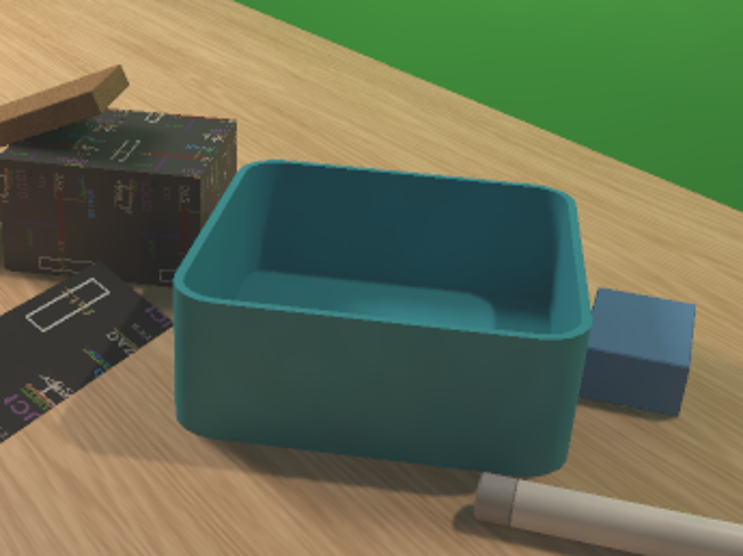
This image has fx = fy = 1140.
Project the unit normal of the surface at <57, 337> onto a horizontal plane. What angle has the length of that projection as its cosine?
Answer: 64 deg.
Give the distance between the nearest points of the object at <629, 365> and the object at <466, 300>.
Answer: 0.4 centimetres.
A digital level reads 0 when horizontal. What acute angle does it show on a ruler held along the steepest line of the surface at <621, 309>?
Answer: 0 deg.
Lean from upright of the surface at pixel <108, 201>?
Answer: 0 deg.
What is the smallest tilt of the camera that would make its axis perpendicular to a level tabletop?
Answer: 64 deg.
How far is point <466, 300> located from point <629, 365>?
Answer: 11.5 centimetres.
